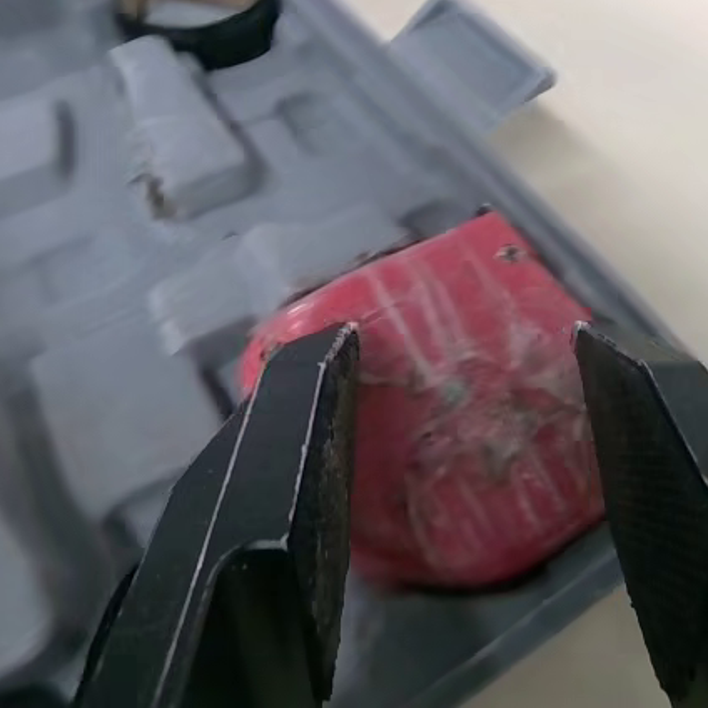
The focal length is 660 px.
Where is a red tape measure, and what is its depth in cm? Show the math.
Position in the image: (455, 409)
Edges: (360, 267), (549, 557)
Span in pixels = √((549 − 360)² + (557 − 267)²) = 346 px
Real span ≈ 5.4 cm
Depth = focal length × real span / span in pixels = 660 × 5.4 / 346 = 10.3 cm
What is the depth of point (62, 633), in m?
0.09
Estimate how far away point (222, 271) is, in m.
0.13
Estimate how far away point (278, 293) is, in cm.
12.4
